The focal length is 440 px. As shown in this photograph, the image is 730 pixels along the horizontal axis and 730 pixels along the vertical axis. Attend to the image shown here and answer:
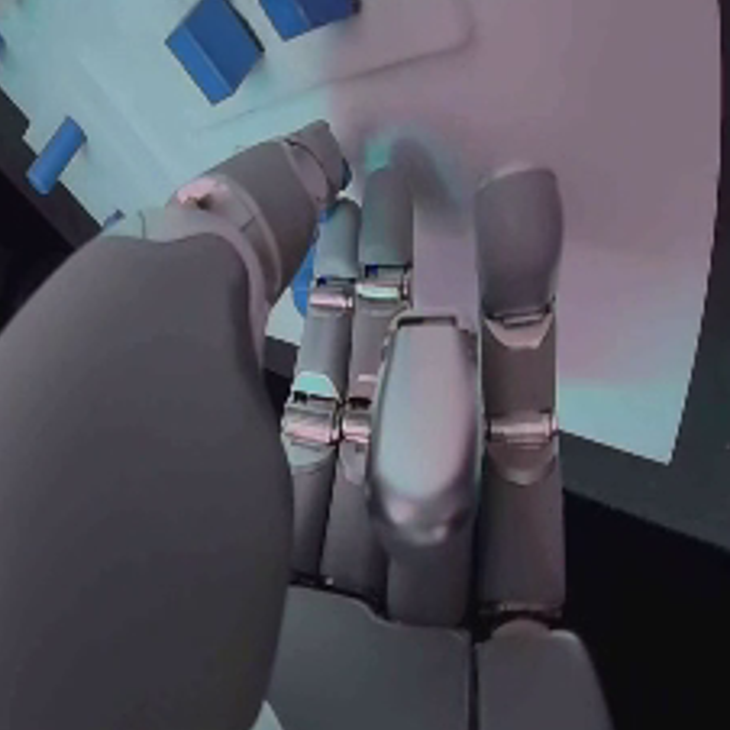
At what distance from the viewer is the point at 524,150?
0.367 ft

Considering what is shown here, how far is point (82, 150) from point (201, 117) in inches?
5.16

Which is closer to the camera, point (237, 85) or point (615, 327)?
point (237, 85)

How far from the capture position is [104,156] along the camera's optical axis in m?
0.207

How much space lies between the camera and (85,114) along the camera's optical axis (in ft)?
0.590

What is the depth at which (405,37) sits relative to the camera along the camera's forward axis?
9.3cm

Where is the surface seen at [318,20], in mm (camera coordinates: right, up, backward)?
(-7, 58, -83)

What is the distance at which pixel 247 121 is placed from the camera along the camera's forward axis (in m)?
0.147

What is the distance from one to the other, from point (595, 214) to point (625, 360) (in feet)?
0.191

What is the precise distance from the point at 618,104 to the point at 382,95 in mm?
62

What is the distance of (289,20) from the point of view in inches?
3.16

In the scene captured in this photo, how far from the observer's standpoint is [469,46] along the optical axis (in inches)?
3.78

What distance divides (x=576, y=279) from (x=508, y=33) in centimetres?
7.0

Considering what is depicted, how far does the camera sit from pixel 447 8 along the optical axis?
3.36 inches

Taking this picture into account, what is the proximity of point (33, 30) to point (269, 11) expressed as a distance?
0.590 ft

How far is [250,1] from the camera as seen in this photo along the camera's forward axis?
0.323ft

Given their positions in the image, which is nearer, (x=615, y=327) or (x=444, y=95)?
(x=444, y=95)

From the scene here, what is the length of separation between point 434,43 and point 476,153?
0.108 ft

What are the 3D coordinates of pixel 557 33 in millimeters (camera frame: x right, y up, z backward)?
(46, 56, -85)

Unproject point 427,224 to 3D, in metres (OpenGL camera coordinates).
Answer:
(0.022, 0.038, -0.150)
